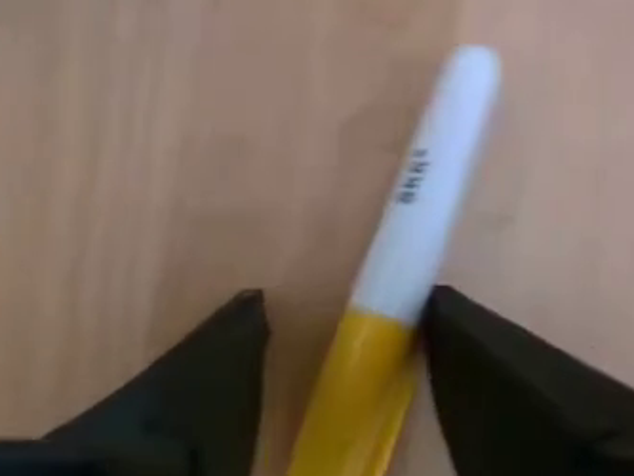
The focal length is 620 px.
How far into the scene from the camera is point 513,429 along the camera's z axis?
0.245 feet

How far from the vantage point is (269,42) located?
0.094 m

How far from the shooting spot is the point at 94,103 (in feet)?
0.300

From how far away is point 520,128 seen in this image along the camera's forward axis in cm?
9.6

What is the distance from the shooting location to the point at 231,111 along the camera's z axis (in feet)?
0.305

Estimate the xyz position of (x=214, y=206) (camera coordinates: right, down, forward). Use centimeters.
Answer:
(-1.6, -0.5, 9.2)

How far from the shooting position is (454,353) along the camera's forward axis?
91 mm

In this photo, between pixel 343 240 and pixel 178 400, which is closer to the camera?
pixel 178 400

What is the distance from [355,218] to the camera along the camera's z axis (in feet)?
0.312

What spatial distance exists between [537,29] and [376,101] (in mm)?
28

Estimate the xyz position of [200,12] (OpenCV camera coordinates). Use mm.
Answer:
(-18, -35, 93)

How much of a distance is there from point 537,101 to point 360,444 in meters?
0.059

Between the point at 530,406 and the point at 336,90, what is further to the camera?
the point at 336,90

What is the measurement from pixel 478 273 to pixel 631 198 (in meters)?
0.027

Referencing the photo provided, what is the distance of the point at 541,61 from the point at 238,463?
0.075 metres

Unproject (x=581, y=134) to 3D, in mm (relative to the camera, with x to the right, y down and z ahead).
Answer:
(41, -16, 97)

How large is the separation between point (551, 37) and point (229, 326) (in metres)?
0.067

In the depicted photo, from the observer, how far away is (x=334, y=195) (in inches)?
3.72

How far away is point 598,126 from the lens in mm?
97

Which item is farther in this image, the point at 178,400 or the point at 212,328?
the point at 212,328
